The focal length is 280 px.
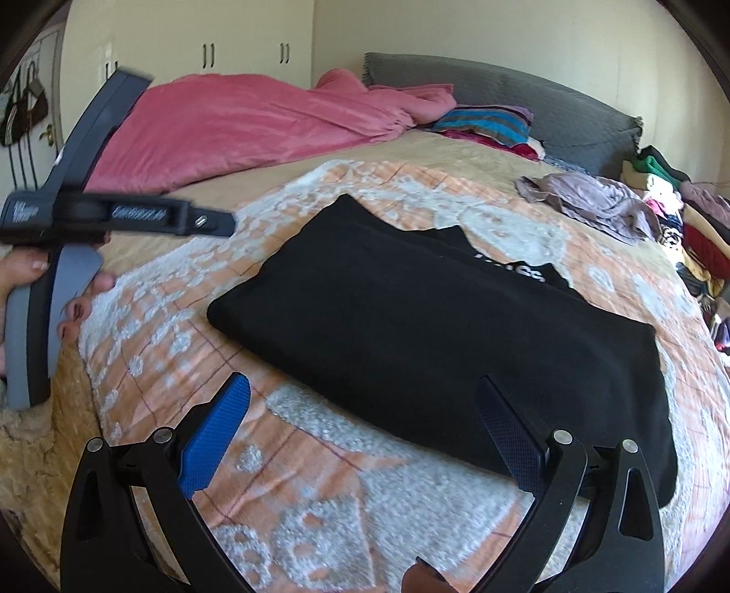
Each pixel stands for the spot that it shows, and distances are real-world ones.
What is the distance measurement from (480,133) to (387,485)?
172.0 centimetres

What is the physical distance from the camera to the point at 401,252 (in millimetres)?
277

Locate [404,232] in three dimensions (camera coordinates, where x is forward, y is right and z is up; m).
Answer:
(0.314, 0.048, 0.077)

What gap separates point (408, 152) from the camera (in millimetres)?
844

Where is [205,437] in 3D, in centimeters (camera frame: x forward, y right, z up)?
(7.0, -4.9, -4.3)

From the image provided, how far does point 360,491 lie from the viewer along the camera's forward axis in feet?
0.42

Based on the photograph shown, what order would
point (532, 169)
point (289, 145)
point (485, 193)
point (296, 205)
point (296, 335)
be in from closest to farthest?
point (296, 335) < point (296, 205) < point (485, 193) < point (289, 145) < point (532, 169)

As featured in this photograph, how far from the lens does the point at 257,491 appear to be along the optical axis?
0.402 ft

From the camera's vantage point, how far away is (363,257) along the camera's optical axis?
10.15 inches

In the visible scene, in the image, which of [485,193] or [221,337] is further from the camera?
[485,193]

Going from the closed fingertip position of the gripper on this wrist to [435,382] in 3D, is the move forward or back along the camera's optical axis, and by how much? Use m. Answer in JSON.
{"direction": "forward", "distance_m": 0.037}

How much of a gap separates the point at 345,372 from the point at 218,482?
109 millimetres

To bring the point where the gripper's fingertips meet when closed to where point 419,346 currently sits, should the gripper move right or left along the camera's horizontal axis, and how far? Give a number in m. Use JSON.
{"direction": "right", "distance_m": 0.037}

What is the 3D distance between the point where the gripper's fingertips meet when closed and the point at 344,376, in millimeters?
47

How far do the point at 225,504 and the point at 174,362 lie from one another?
0.12 m

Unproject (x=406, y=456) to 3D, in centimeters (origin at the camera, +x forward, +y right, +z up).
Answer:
(14.4, 2.5, -9.1)

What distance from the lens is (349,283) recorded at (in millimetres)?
229

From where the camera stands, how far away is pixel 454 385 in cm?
16.5

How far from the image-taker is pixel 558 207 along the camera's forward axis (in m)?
0.54

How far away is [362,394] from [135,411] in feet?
0.57

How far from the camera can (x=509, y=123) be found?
3.965 ft

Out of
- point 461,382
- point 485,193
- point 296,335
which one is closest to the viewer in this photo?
point 461,382

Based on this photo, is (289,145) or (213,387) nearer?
(213,387)

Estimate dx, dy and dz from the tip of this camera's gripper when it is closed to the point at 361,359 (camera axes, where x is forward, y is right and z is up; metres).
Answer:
(0.051, -0.002, -0.002)

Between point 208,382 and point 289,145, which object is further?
point 289,145

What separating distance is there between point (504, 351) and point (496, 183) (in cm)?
64.6

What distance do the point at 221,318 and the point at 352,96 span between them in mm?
1147
